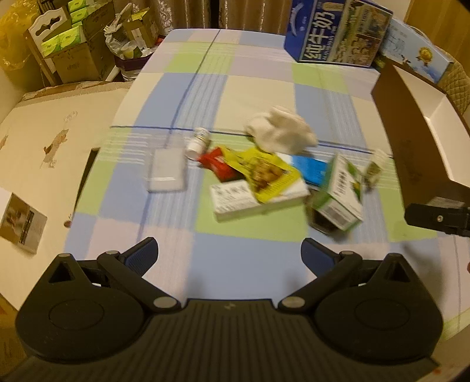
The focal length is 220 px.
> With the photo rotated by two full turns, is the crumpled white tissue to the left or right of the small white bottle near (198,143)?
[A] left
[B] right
B
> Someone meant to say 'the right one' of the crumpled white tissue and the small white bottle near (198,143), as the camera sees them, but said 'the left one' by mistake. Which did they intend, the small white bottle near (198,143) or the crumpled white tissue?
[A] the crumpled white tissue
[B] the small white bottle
A
